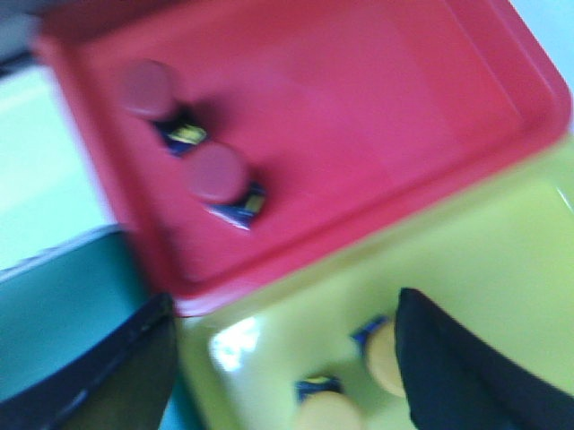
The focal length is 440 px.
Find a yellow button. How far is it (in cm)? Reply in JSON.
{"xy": [327, 409], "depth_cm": 23.1}
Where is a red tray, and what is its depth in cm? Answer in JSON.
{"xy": [365, 109], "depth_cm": 34.8}
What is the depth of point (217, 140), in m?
0.345
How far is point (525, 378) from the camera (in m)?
0.075
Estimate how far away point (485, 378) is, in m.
0.074
